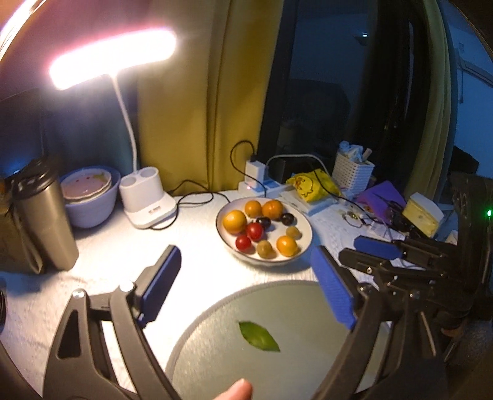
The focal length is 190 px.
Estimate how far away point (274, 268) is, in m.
0.288
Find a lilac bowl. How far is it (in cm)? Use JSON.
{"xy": [91, 213], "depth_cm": 24.8}
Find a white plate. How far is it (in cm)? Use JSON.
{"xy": [276, 231], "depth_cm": 35.7}
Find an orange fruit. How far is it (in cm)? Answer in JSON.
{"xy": [235, 220], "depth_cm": 31.9}
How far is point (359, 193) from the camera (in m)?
0.513
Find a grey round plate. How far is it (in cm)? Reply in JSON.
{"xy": [211, 356], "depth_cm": 15.5}
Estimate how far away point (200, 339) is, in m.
0.171
